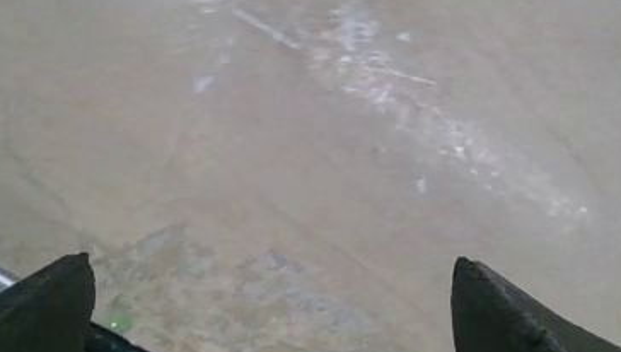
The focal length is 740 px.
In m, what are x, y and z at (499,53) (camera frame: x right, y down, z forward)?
(0.064, -0.042, 0.249)

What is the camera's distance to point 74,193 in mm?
296

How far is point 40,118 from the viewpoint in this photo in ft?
0.921

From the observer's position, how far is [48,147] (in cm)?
28.7

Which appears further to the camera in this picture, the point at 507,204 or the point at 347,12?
the point at 507,204

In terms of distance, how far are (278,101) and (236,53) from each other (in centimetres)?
2.3

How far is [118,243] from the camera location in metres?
0.306

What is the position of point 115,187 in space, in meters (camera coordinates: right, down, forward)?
(-0.078, 0.004, 0.292)

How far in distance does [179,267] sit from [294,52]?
0.108 m

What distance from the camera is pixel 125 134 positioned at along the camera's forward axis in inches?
11.03

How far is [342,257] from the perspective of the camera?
0.973ft

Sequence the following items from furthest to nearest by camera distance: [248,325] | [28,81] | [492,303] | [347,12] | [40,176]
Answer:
[248,325] > [40,176] > [28,81] > [347,12] > [492,303]

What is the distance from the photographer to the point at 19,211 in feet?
0.996

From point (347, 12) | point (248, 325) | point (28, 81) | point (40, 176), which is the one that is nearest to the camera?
point (347, 12)

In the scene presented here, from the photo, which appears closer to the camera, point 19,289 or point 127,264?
point 19,289

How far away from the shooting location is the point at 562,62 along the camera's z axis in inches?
9.75

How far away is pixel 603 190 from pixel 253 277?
14.2cm

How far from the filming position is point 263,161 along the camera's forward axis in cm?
27.9

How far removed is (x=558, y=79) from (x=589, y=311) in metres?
0.103

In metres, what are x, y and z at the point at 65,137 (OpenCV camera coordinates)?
(-0.095, -0.015, 0.284)

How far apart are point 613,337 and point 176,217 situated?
185 mm

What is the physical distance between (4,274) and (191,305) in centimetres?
8.3

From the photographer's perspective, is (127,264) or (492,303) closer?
(492,303)
